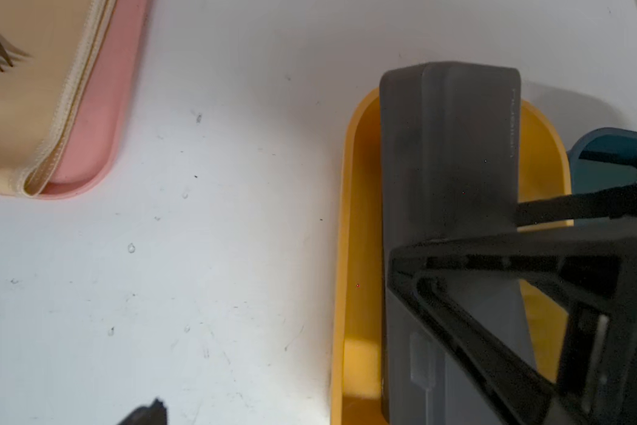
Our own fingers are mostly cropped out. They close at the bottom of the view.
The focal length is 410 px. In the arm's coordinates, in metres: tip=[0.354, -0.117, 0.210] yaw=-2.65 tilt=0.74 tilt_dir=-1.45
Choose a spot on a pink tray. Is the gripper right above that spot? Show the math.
Pink tray: at (95, 135)
Spot straight below the gripper: (268, 332)
Offset right in the image ≈ -0.115 m
Offset up in the image ≈ 0.120 m
Image right, in the arm's axes = (cos(yaw), sin(yaw)) = (cos(-2.65), sin(-2.65)) = (-0.882, -0.472)
Image up, in the arm's axes = (-sin(yaw), cos(yaw)) = (0.472, -0.882)
Move = offset right × image right + offset up × image up = -0.115 × (-0.882, -0.472) + 0.120 × (0.472, -0.882) = (0.158, -0.052) m
New position = tip + move = (0.354, -0.117) + (0.158, -0.052) = (0.512, -0.169) m
Distance to move = √(0.158² + (-0.052)²) = 0.166 m
Lined up (within 0.02 m)? 0.166 ≥ 0.02, so no
